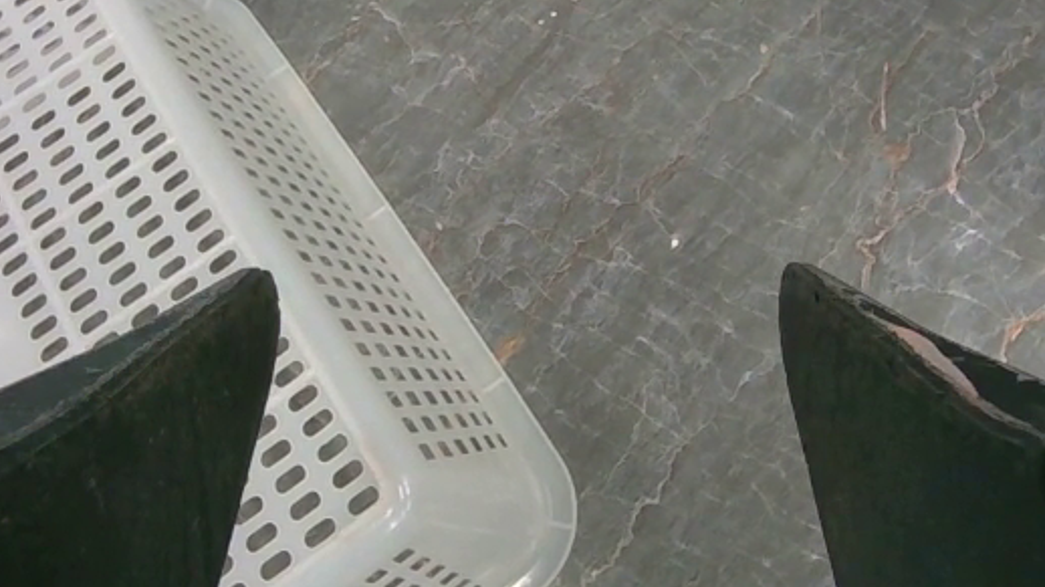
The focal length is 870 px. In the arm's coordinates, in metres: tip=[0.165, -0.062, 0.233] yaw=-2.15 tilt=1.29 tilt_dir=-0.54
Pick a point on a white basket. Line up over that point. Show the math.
White basket: pixel (89, 154)
Going straight down, the gripper lands at: (613, 438)
Gap right in the picture ≈ -0.179 m
Gap up in the picture ≈ 0.092 m
Picture right, in the arm's axes = (cos(yaw), sin(yaw)) = (cos(-2.15), sin(-2.15)) = (-0.547, -0.837)
Picture up, in the arm's axes = (-sin(yaw), cos(yaw)) = (0.837, -0.547)
Move = gap right · picture right + gap up · picture up = -0.179 · (-0.547, -0.837) + 0.092 · (0.837, -0.547) = (0.175, 0.099) m
New position = tip + move = (0.165, -0.062) + (0.175, 0.099) = (0.340, 0.037) m
Length of the move = √(0.175² + 0.099²) = 0.201 m
Already lined up (within 0.02 m)? 0.201 ≥ 0.02, so no
